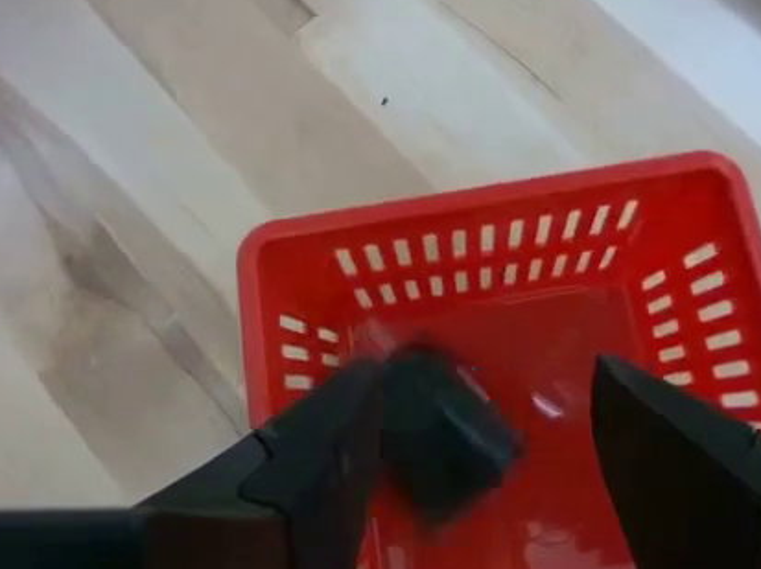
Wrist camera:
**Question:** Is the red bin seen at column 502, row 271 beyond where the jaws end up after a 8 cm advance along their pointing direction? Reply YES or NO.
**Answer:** NO

